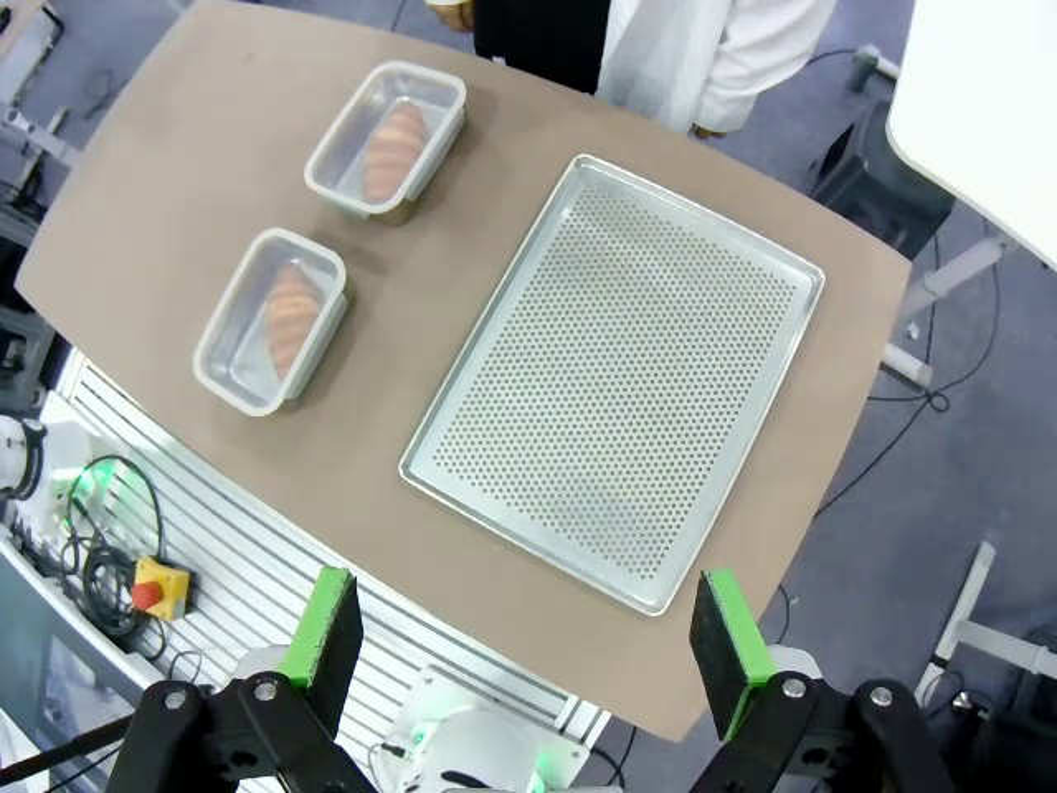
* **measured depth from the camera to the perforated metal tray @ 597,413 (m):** 0.604
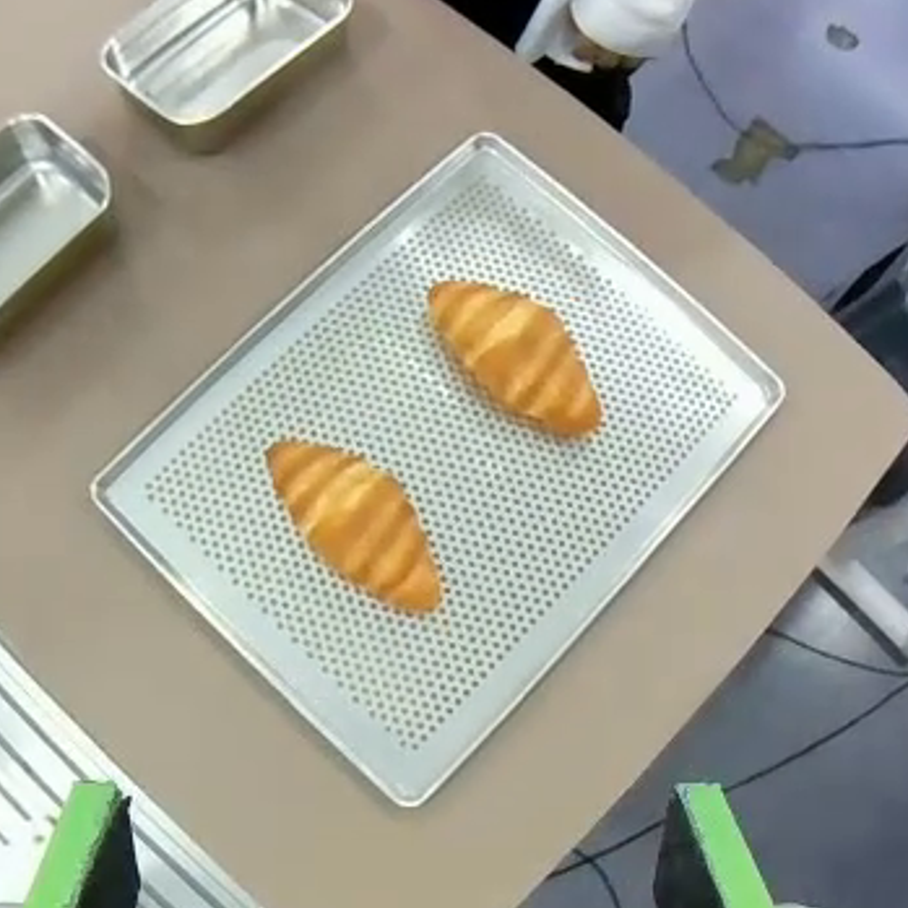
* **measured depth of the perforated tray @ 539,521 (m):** 0.637
